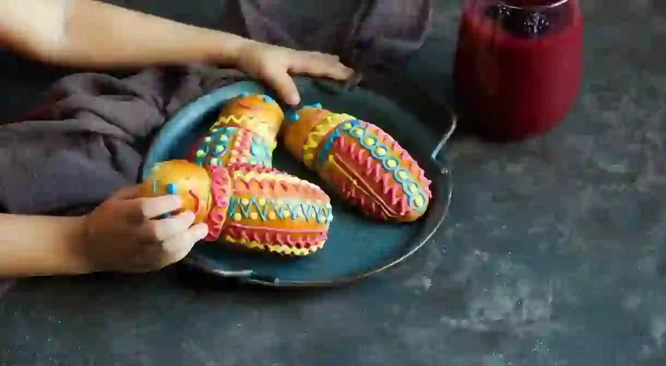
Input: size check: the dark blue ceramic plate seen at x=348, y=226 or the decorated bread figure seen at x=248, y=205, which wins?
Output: the dark blue ceramic plate
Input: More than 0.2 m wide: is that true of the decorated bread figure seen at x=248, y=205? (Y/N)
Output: N
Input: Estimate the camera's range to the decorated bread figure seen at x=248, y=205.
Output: 0.878 m
